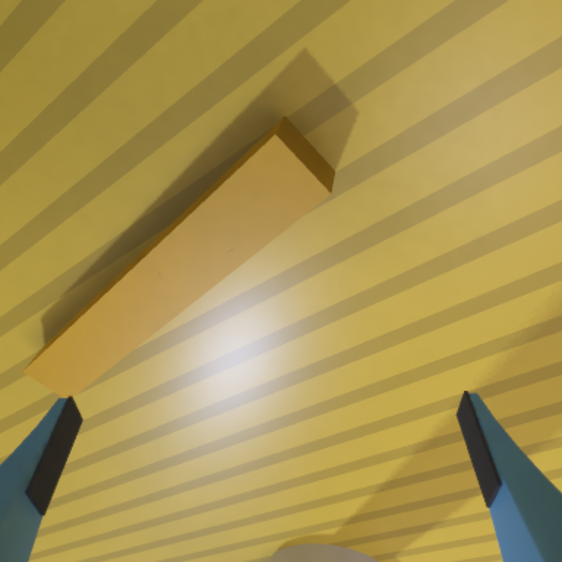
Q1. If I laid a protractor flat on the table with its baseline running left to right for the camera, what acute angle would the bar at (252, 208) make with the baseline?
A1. About 45°

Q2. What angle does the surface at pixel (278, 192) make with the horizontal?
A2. About 0°

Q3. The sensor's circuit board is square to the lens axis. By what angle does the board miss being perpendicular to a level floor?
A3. About 53°

